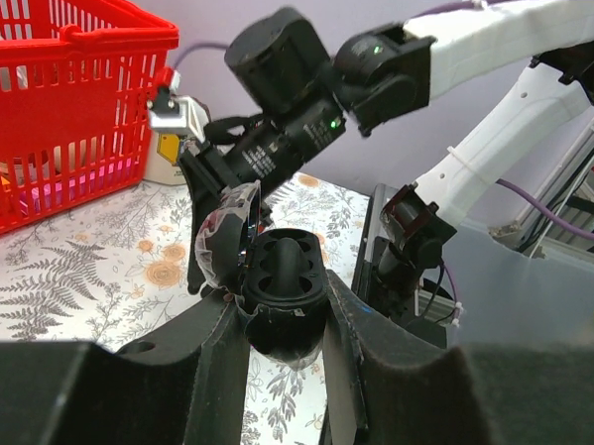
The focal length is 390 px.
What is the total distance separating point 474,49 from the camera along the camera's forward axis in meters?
0.34

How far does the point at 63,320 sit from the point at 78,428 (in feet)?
1.44

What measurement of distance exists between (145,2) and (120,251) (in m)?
0.51

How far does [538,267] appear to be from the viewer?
73.0 cm

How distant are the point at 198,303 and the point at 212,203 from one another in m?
0.26

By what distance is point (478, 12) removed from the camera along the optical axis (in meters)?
0.34

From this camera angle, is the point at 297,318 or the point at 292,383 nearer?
the point at 297,318

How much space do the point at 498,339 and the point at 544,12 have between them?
412 mm

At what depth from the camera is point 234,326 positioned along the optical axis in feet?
0.31

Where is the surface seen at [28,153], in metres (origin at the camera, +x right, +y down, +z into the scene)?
(-0.299, -0.077, 0.424)

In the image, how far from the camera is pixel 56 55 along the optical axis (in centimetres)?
38.0

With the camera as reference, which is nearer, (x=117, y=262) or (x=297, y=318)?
(x=297, y=318)

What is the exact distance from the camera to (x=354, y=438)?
0.221 ft

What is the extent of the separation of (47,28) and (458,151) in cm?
65.0

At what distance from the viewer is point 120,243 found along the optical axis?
506 mm

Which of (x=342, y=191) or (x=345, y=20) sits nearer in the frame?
(x=345, y=20)

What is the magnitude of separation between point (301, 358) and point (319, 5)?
68.4cm

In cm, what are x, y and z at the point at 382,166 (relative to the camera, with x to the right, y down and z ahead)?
(17.3, -11.3, 79.7)

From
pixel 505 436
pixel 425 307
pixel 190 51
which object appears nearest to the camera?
pixel 505 436

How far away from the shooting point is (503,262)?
2.346 feet

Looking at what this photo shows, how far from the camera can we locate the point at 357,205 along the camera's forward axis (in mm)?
738

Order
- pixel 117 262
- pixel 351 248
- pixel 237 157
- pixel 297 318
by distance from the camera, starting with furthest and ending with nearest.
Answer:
1. pixel 351 248
2. pixel 117 262
3. pixel 237 157
4. pixel 297 318

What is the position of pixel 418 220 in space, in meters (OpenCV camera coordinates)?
(0.147, -0.002, 0.472)
